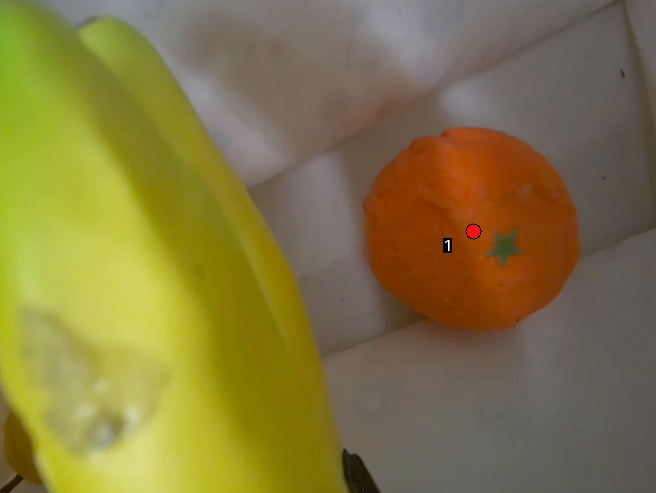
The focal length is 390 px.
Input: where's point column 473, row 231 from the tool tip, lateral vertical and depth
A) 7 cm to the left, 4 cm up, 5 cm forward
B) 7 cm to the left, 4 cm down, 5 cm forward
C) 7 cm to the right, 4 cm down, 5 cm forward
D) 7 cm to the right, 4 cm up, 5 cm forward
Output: D)
